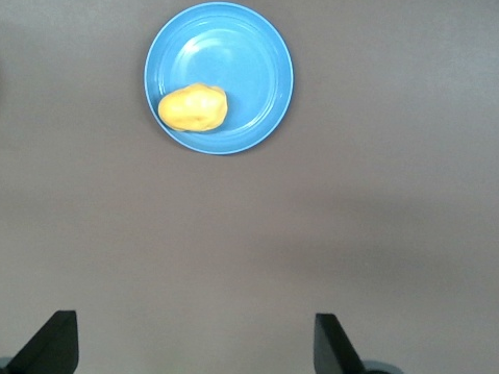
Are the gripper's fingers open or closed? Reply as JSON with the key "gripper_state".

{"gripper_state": "open"}

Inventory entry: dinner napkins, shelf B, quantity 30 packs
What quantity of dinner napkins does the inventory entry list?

30 packs

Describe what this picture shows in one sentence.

A blue plate with a lumpy yellow object on it sits on a plain grey-brown surface, with two dark gripper fingers showing at the bottom edge.

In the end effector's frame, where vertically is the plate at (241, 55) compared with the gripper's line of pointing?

17.7cm up

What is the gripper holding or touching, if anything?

Nothing

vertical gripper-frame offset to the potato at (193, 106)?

10.6cm up

